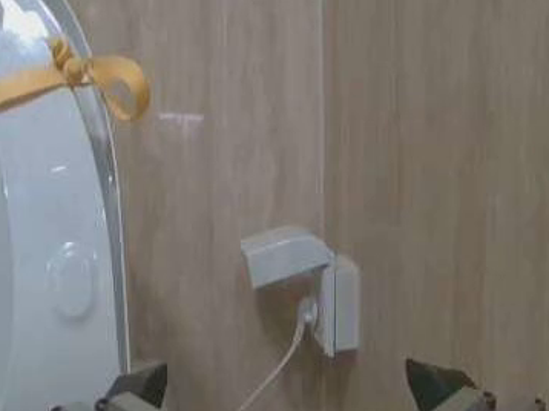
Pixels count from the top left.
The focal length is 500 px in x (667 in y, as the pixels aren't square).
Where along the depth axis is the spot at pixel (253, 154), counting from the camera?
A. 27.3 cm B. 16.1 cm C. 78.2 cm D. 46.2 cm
C.
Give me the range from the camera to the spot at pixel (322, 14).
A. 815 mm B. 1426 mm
A.
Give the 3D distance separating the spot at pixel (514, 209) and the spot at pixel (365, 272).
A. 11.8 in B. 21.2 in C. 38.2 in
A.
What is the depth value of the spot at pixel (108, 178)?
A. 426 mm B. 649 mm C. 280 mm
A.
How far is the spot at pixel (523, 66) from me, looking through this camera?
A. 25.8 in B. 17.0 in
B.
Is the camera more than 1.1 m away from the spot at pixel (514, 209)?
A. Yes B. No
B.
